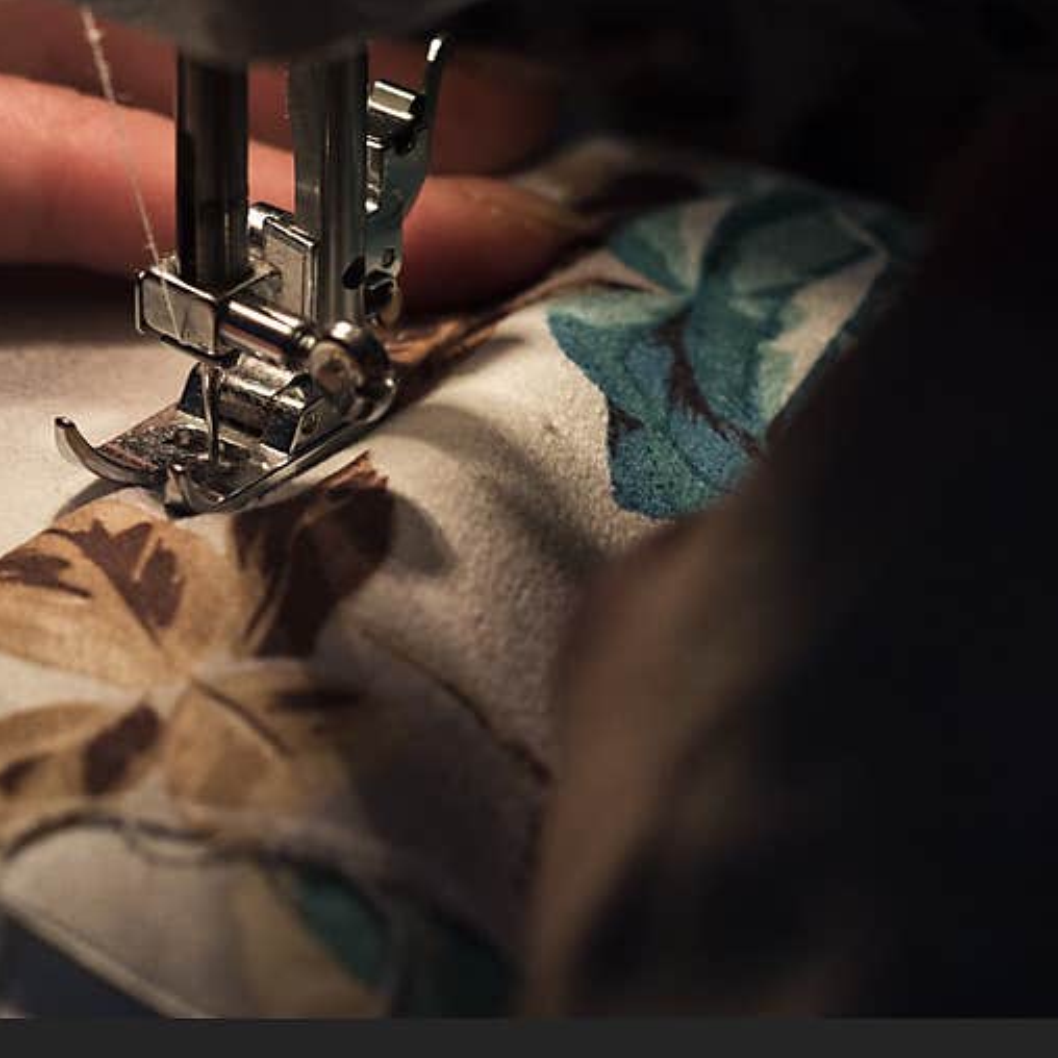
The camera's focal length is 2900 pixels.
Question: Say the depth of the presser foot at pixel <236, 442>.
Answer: 0.253 meters

